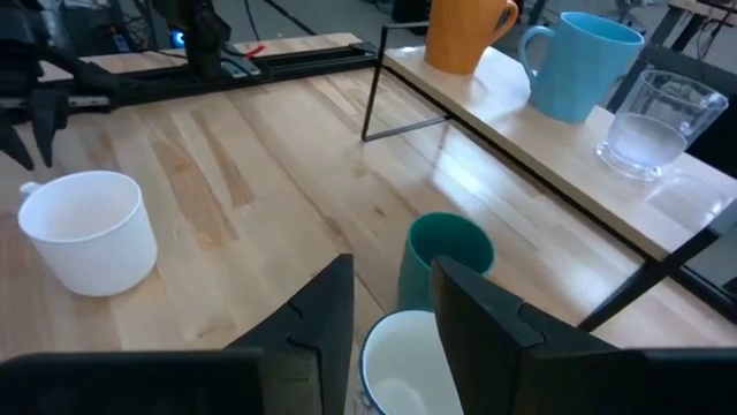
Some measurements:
1. Camera distance of point (574, 23) in centimeters? Return JSON.
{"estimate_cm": 42.7}
2. Point (233, 312) — depth in centimeters? Return JSON.
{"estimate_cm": 35.8}
3. Figure out whether point (402, 127) or point (412, 386) is nearer the camera. Return JSON.
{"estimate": "point (412, 386)"}
4. Point (613, 258) or point (204, 113), which one's closer? Return JSON.
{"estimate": "point (613, 258)"}
5. How far away from the viewer does point (451, 317) sit in centimeters? Return JSON.
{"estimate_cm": 9.1}
